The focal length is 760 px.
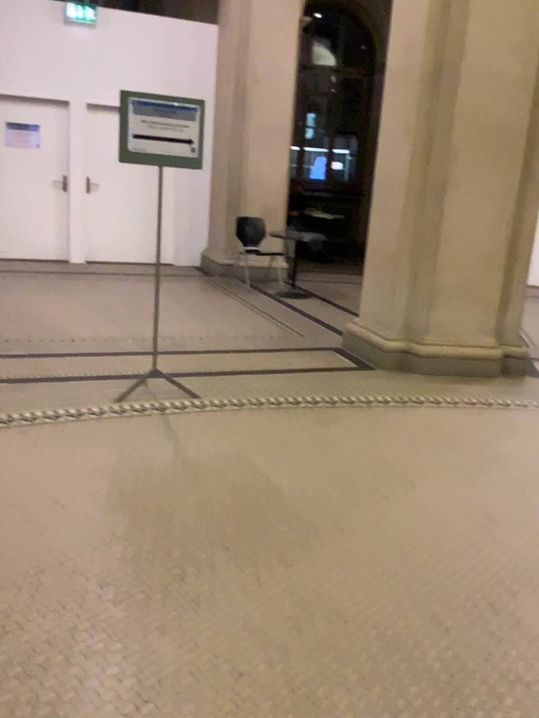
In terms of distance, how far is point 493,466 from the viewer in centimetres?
407

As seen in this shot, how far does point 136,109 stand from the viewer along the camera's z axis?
444 centimetres

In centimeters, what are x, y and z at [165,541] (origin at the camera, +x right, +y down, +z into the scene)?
(-41, 73, 305)

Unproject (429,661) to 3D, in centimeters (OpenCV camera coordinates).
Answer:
(51, 96, 242)

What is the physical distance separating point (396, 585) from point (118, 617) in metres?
1.01

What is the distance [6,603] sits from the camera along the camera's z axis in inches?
103

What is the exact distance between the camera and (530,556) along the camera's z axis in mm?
3120

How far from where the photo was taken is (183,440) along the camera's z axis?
4.17m

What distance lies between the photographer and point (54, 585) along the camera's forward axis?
272cm

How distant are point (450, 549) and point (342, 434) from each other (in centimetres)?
139

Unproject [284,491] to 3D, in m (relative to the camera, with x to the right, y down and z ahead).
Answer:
(0.07, 0.62, 3.58)

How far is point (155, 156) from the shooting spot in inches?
177

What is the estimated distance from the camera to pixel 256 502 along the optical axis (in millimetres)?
3447

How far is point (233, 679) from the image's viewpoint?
2.28 m
